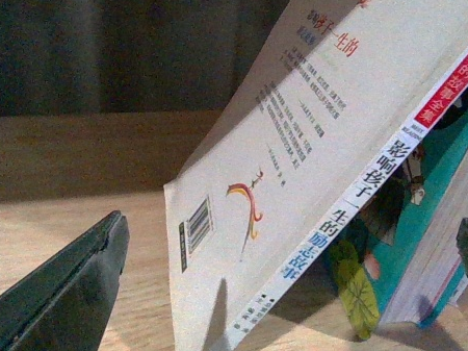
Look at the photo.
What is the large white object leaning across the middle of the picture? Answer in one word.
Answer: Book
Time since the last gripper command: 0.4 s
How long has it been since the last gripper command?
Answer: It has been 0.4 s since the last gripper command.
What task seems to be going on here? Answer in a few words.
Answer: Handling books on a shelf
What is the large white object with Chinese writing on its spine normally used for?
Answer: It is normally used for reading.
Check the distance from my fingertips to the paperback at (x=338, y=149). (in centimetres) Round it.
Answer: 5
